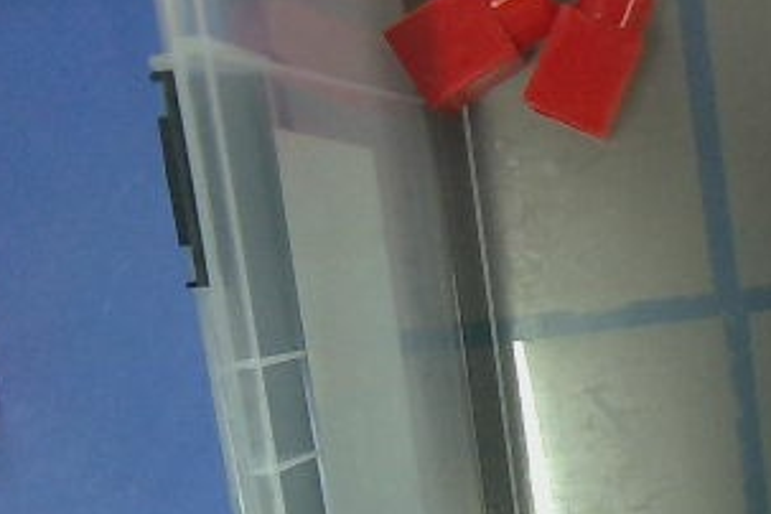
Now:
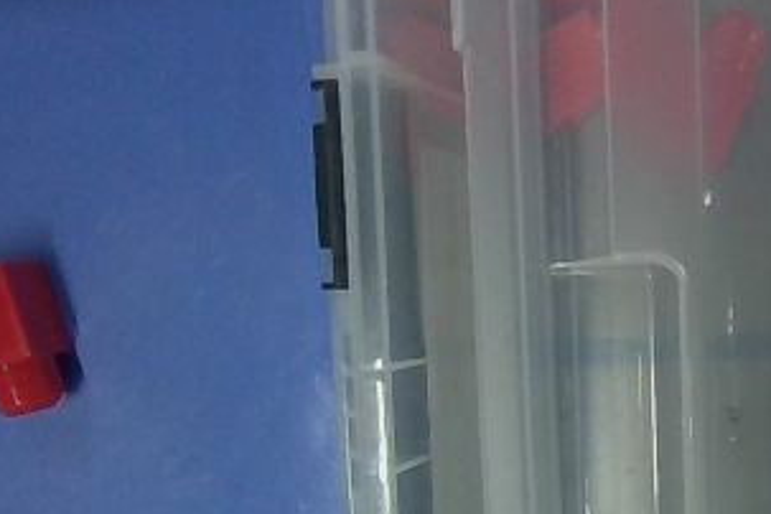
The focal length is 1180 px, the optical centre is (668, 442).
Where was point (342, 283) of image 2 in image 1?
[204, 280]
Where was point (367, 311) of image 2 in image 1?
[232, 307]
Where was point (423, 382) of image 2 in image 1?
[304, 376]
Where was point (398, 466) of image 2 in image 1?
[280, 465]
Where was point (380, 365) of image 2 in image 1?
[252, 361]
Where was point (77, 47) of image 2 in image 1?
out of view
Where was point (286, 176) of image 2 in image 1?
hidden
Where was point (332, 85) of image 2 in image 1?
[169, 76]
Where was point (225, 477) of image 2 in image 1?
[151, 488]
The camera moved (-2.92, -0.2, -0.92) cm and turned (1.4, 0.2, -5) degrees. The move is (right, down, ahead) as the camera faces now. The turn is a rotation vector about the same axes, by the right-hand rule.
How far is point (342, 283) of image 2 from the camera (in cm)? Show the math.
Match in image 1: (204, 280)
Lens distortion: small
Corrected for the turn = (204, 280) rotated by (-1.4, -0.2, 5) degrees = (215, 269)
Shift in x = 215 - 342 = -127 px
Pixels from centre = 215 - 668 = -453 px
Depth = (focal length * move right - pixels from centre * move ahead) / shift = (1180 * (-2.92) - (-453) * (-0.92)) / (-127) = (-3445.6 - 416.76) / (-127) = -3862.36 / (-127) = 30.4 cm
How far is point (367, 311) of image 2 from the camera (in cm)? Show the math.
Match in image 1: (232, 307)
Lens distortion: small
Corrected for the turn = (232, 307) rotated by (-1.4, -0.2, 5) degrees = (241, 298)
Shift in x = 241 - 367 = -126 px
Pixels from centre = 241 - 668 = -427 px
Depth = (focal length * move right - pixels from centre * move ahead) / shift = (1180 * (-2.92) - (-427) * (-0.92)) / (-126) = (-3445.6 - 392.84) / (-126) = -3838.44 / (-126) = 30.5 cm
